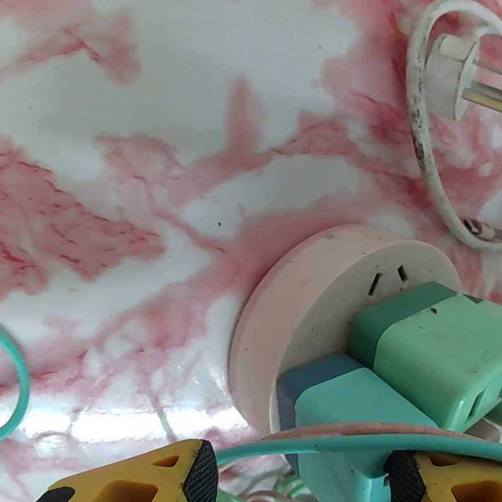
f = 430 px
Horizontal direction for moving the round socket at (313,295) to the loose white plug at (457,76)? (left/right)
right
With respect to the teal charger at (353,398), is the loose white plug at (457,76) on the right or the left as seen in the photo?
right
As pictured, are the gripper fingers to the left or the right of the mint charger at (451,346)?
left
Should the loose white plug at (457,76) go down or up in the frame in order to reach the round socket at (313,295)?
down
